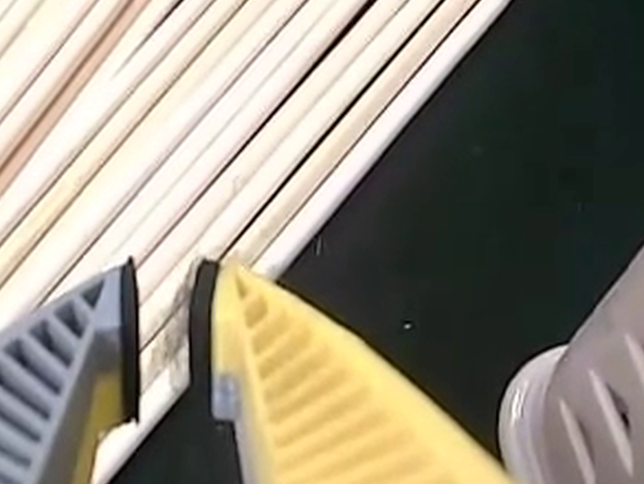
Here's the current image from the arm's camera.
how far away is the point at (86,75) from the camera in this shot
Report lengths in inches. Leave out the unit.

8.9

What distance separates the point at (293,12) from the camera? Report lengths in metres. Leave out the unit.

0.238

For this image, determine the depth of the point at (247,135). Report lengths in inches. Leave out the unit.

8.7

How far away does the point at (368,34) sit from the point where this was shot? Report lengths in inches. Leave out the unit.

9.4

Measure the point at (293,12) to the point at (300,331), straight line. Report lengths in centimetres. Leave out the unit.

12.4

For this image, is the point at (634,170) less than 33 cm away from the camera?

Yes.

